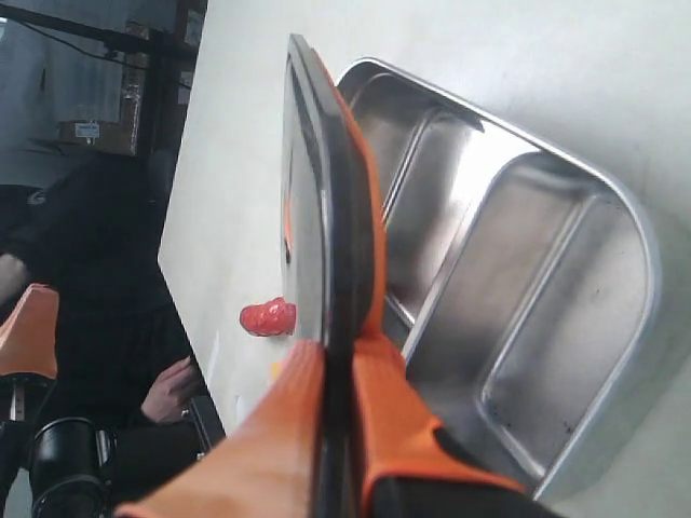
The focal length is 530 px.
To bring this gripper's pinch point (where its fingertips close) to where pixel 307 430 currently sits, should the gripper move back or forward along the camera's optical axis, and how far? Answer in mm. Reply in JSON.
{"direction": "back", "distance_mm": 42}

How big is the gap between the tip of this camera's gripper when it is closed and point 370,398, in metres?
0.034

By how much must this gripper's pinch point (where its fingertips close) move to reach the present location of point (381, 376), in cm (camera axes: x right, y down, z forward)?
(0.7, -0.7, -2.5)

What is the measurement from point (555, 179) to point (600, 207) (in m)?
0.022

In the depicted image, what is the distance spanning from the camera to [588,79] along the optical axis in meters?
0.236

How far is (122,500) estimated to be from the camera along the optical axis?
530 mm

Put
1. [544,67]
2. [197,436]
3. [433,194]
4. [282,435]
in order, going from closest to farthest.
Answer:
1. [282,435]
2. [544,67]
3. [433,194]
4. [197,436]

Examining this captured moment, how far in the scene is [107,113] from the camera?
2102mm

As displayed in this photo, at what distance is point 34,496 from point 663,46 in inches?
23.61

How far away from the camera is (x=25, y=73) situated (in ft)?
6.555

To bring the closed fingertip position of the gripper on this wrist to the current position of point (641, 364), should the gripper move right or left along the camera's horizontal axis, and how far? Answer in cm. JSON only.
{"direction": "right", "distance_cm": 11.4}

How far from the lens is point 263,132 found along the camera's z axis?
58.2 cm

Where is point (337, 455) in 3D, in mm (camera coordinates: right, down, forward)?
(-1, 42, 102)

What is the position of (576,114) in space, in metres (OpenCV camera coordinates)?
(0.104, -0.054, 0.240)

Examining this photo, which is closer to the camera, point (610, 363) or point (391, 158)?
point (610, 363)

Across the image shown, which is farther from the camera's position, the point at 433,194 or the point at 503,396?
the point at 433,194

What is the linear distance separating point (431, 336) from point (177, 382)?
1.916 ft

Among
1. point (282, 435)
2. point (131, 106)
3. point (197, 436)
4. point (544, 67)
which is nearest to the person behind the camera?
point (282, 435)

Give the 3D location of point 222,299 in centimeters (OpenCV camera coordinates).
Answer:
(-14.7, 7.7, 64.8)

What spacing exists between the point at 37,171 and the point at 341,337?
233.7cm

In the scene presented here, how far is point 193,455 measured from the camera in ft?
1.849

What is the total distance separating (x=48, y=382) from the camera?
470mm

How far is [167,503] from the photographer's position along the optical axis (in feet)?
0.197

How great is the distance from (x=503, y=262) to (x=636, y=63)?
0.098 meters

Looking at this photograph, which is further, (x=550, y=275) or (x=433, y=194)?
(x=433, y=194)

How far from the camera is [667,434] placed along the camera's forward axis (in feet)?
0.637

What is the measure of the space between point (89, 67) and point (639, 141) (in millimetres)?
2206
